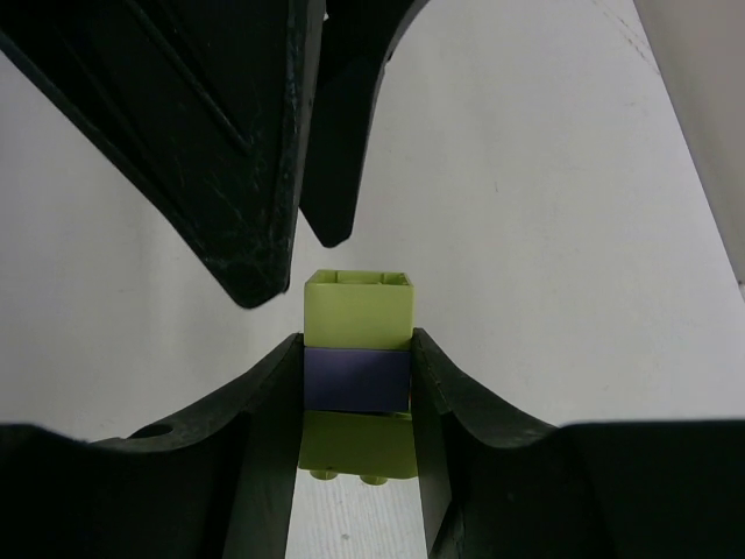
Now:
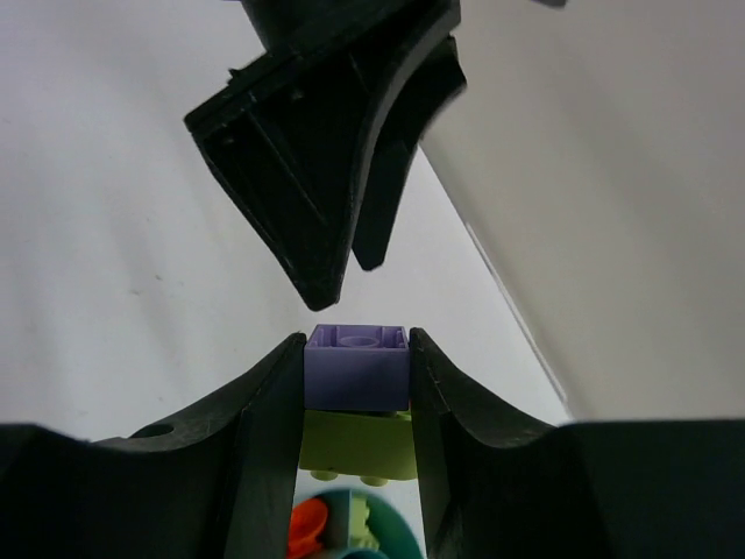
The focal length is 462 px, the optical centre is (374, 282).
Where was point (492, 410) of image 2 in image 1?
on the gripper
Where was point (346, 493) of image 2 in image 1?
out of view
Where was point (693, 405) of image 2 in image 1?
out of view
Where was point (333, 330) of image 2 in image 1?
moved
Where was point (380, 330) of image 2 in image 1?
moved
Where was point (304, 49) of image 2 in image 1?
moved
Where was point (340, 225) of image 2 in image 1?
moved
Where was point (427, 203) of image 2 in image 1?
[689, 255]
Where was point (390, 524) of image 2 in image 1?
out of view
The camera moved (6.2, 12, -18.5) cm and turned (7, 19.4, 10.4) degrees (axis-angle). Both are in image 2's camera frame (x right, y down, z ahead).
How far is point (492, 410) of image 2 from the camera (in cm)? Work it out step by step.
In image 1: it moves with the camera, so can't triangulate
Depth ≈ 8.3 cm
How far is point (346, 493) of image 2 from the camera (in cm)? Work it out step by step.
In image 1: out of view, so can't triangulate
Depth ≈ 36.8 cm
